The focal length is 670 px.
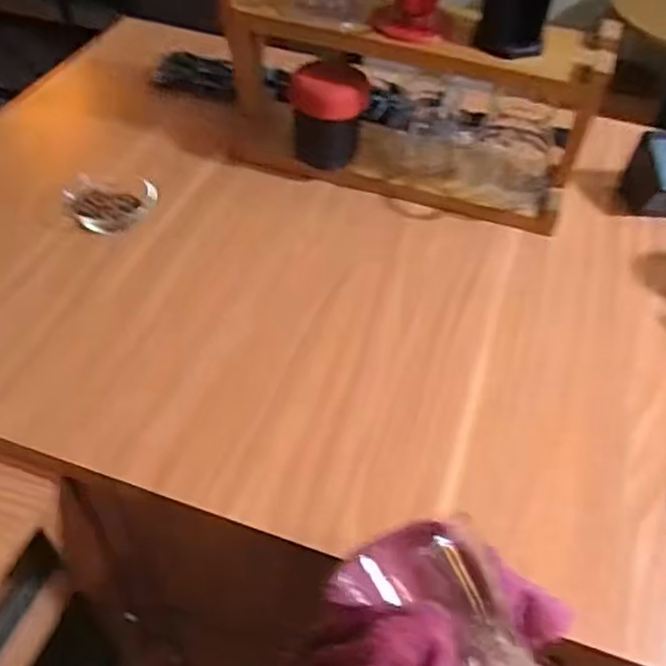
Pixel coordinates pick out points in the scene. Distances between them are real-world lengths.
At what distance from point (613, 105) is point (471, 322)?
207.1 cm

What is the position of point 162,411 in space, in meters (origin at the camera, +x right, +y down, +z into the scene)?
(-0.160, 0.074, 0.633)

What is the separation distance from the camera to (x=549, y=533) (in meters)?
0.57

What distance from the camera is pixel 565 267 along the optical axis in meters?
0.79

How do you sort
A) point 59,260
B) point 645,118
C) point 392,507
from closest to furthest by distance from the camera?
point 392,507, point 59,260, point 645,118

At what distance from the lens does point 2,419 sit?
2.030ft

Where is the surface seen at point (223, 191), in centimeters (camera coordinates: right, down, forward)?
(-13.7, -17.7, 85.1)

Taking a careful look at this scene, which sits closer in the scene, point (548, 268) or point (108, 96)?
point (548, 268)

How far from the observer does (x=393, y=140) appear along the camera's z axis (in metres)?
0.88

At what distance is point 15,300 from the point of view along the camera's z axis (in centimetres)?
71.2

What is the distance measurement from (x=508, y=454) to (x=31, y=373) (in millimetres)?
460

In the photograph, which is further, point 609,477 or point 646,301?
point 646,301

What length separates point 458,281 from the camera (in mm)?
769

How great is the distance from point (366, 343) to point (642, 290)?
330 millimetres

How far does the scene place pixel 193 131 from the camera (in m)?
0.95

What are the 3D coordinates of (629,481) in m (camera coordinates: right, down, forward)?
(0.266, 0.133, 0.599)

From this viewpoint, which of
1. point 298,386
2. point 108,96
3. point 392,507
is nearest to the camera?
point 392,507

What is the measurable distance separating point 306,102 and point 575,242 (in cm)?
36.2

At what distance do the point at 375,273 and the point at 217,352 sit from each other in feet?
0.67

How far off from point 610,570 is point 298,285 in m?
0.42

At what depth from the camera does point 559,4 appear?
8.275 ft

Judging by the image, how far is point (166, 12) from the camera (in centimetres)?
169.1

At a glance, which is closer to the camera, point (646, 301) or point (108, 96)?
point (646, 301)
